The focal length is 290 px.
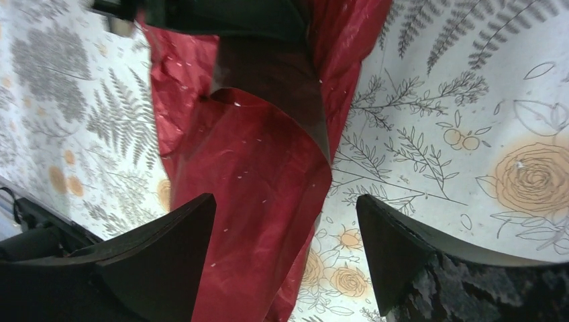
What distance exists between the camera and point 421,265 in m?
0.079

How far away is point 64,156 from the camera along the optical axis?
0.368m

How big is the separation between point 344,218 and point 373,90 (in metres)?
0.095

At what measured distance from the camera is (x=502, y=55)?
0.491 ft

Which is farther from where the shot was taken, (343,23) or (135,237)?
(343,23)

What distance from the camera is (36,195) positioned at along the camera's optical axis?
434mm

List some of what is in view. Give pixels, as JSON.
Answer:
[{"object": "paper", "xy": [255, 167]}]

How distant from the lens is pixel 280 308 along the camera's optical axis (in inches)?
10.45

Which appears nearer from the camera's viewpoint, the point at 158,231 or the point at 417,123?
the point at 158,231

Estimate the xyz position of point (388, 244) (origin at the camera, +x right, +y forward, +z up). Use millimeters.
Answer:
(37, 104, -29)

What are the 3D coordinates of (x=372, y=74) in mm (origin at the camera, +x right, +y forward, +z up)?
(54, 181, 55)

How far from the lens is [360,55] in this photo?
0.177 meters

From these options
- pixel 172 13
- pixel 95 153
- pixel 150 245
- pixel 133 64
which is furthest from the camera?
pixel 95 153

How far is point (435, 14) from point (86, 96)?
1.111 ft

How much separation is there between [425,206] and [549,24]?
0.370 feet

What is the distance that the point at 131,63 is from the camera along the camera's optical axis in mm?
272

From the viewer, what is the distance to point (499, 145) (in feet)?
0.529

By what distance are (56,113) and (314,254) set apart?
0.348 meters
